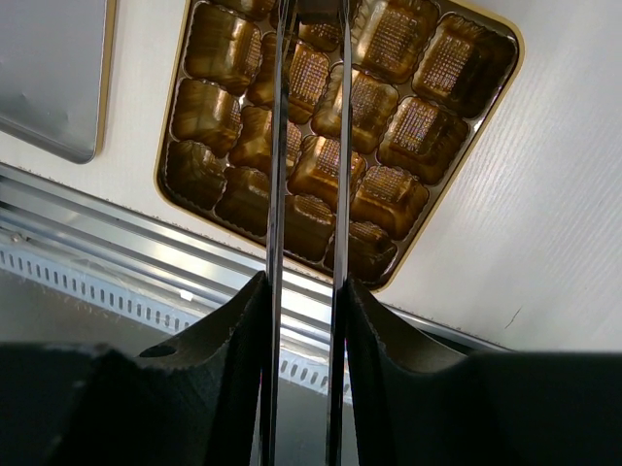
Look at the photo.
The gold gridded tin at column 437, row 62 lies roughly six inches from the fingertips.
